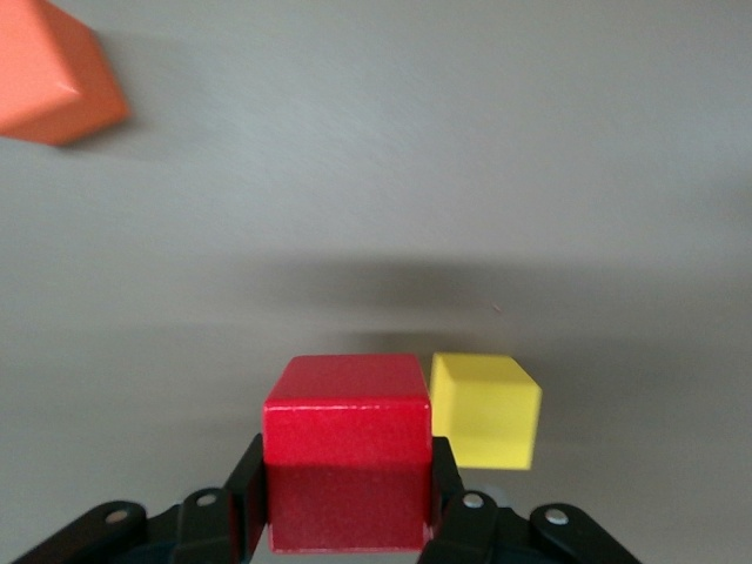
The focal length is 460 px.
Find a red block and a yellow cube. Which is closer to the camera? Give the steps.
Red block: pixel (347, 452), depth ≈ 13.6 cm
Yellow cube: pixel (485, 411), depth ≈ 24.2 cm
Comparison: 13.6 < 24.2
Answer: red block
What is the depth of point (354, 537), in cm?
13.8
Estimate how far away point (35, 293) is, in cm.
26.9
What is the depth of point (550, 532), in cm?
10.1
